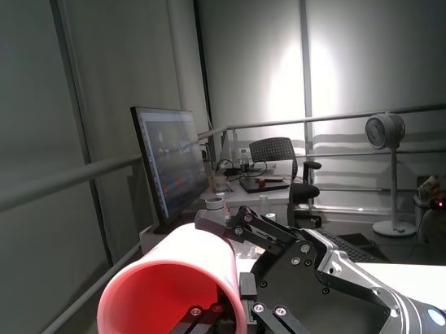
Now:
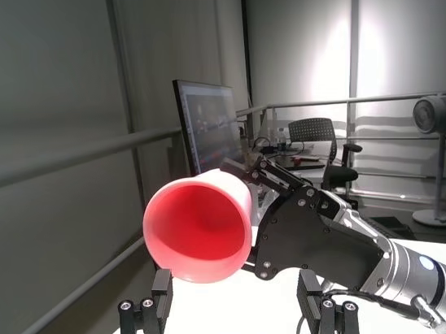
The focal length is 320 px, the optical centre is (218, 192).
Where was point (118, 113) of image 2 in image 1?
[72, 142]
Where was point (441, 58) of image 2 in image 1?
[385, 79]
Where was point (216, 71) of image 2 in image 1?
[175, 95]
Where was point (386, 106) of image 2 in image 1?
[340, 125]
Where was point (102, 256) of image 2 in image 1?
[59, 299]
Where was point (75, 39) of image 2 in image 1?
[20, 65]
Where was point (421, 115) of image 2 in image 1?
[372, 132]
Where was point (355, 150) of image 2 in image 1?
[314, 168]
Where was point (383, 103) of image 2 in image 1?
[337, 122]
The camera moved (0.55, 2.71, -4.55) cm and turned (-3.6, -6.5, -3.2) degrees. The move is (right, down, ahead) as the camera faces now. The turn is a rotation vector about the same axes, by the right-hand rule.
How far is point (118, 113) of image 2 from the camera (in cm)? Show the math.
Same point in image 1: (72, 142)
Lens distortion: small
With the camera's turn undone = (72, 142) rotated by (3.6, 6.5, 3.2) degrees = (116, 117)
Disparity in y = 117 - 113 = 4 px, too small to triangulate
Estimated depth ~ 122.9 cm
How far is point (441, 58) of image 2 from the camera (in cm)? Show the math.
Same point in image 1: (385, 79)
Lens distortion: small
With the camera's turn undone = (385, 79) rotated by (3.6, 6.5, 3.2) degrees = (447, 58)
Disparity in x = 447 - 441 = 6 px, too small to triangulate
Estimated depth ~ 245.6 cm
